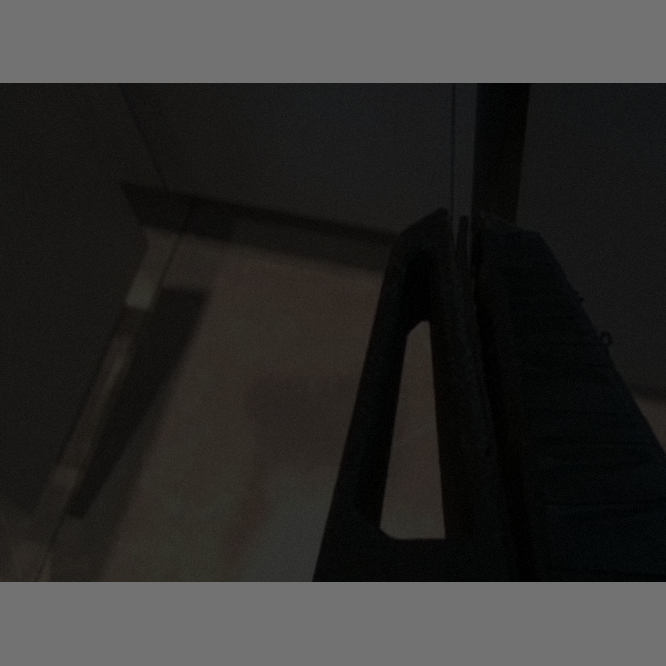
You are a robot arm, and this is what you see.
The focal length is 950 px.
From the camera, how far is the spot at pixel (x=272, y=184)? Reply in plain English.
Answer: That's 927 mm.
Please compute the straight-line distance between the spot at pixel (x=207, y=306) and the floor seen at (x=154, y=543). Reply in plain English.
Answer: About 256 mm apart.
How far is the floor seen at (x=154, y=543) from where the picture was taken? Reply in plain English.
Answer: 931 mm from the camera.
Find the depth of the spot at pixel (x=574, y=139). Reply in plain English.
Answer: Roughly 623 mm from the viewpoint.
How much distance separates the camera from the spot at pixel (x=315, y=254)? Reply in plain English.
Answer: Maybe 1044 mm.
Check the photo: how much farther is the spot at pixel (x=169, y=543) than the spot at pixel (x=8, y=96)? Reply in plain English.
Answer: My estimate is 241 mm.
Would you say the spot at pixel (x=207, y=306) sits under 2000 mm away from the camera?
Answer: yep
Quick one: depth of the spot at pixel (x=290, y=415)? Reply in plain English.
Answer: Somewhere near 967 mm.
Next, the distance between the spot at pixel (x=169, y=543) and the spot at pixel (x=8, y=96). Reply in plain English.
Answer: 452 mm or so.
